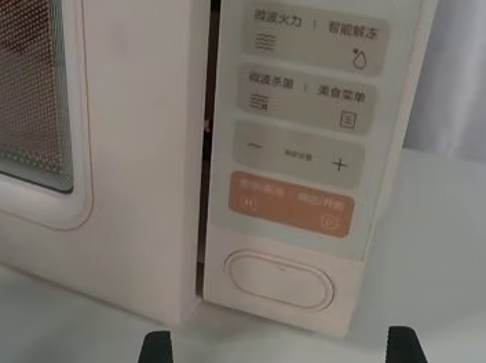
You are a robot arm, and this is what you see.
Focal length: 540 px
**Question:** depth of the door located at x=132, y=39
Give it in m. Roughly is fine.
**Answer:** 0.23m.

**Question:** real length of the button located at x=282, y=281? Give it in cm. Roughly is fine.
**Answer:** 6cm.

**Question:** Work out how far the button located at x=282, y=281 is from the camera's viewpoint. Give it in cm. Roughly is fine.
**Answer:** 27cm.

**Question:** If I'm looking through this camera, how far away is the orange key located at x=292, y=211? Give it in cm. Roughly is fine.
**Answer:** 25cm.

